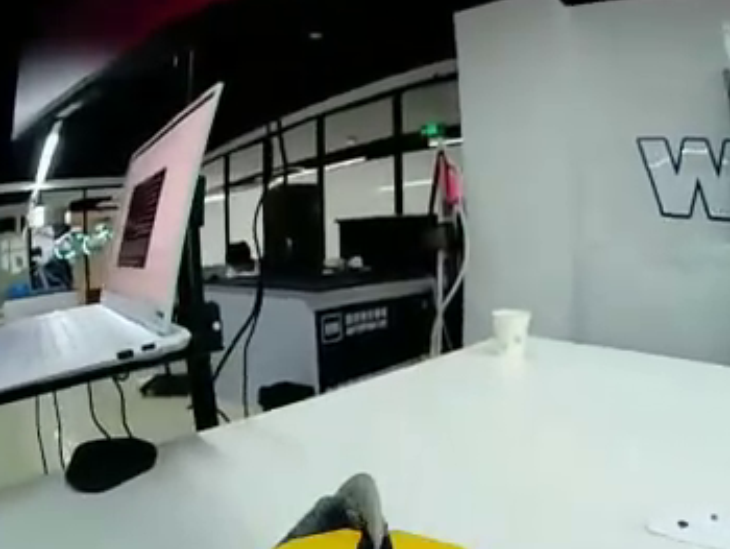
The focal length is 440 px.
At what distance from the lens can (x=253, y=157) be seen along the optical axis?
5.10m

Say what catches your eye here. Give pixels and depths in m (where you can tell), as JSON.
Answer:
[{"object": "small cup", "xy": [512, 328], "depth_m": 0.748}, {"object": "white table", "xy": [610, 456], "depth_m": 0.365}, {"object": "open laptop", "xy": [88, 330]}, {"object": "black mouse", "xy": [109, 462], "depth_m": 0.336}]

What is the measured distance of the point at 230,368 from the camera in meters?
2.55

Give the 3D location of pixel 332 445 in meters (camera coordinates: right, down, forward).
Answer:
(-0.034, 0.177, 0.432)

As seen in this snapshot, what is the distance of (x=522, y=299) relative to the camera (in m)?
2.40

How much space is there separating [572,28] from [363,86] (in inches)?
85.47

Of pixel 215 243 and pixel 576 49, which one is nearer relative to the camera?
pixel 576 49

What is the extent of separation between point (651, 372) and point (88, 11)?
0.99 meters

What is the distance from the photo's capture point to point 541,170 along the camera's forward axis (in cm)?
231.3

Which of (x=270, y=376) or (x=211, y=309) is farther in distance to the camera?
(x=270, y=376)

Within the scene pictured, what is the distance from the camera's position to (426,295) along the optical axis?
8.626 ft

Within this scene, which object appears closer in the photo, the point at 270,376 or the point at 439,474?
the point at 439,474

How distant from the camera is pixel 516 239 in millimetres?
2408

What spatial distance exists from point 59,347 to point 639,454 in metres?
0.59

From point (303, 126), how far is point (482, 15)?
261.0 cm

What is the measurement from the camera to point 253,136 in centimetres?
511.3

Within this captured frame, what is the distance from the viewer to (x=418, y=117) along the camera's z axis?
3666 mm

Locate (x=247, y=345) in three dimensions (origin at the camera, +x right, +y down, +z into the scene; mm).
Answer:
(-660, 389, 2381)
